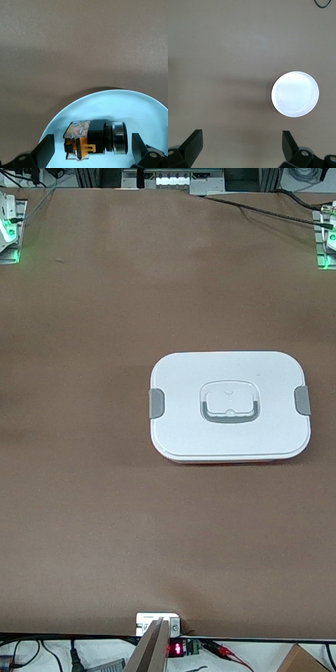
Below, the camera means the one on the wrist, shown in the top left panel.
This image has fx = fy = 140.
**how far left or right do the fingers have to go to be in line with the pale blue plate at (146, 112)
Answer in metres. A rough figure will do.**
Right: 0.07 metres

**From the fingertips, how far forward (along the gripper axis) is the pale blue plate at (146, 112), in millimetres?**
Approximately 16 millimetres

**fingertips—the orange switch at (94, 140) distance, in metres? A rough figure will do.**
Approximately 0.03 metres

